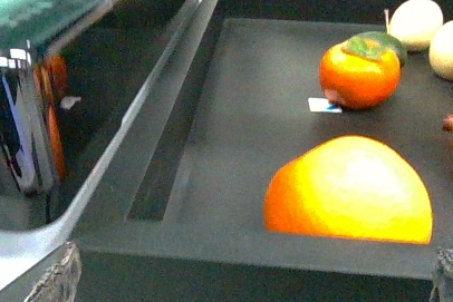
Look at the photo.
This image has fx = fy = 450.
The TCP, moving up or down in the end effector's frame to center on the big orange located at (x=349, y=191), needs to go 2 in down.
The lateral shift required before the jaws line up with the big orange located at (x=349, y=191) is 2 in right.
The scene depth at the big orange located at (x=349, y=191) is 9 in.
